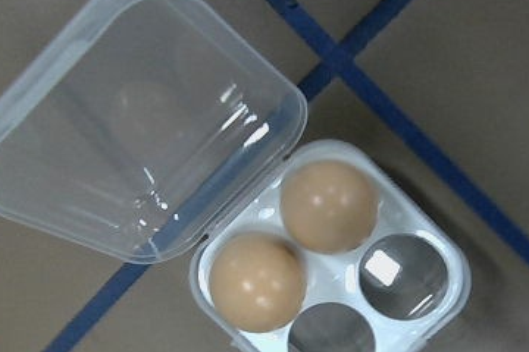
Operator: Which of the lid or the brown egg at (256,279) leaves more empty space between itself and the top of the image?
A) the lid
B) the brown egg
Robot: B) the brown egg
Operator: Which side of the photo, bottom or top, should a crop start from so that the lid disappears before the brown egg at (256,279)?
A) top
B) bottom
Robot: A) top
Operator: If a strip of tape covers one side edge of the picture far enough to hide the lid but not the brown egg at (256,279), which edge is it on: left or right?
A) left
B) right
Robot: A) left
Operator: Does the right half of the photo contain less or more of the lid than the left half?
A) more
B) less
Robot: B) less
